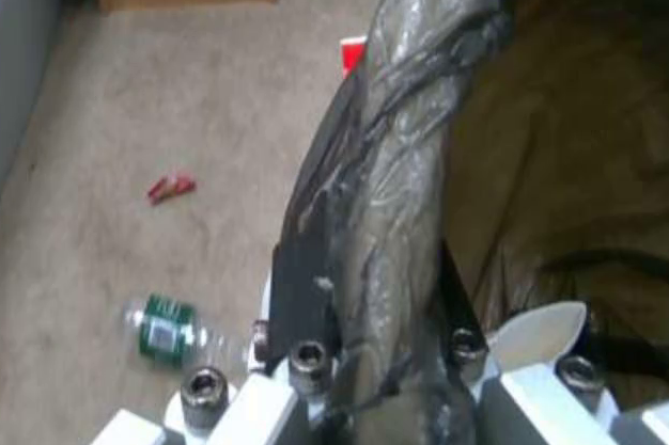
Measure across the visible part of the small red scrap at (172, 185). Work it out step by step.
Physical size ≈ 7.2 cm
Endpoints: (148, 194), (193, 178)
Size in the image = √((193 - 148)² + (194 - 178)²) = 48 px
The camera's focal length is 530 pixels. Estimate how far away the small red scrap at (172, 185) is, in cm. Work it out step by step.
Distance from the camera = focal length · physical size / size in the image = 530 · 7.2 / 48 = 79.5 cm
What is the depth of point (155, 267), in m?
0.73
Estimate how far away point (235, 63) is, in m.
1.04
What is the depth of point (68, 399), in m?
0.61
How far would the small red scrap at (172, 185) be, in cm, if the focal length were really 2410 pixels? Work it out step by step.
Distance from the camera = focal length · physical size / size in the image = 2410 · 7.2 / 48 = 361.5 cm
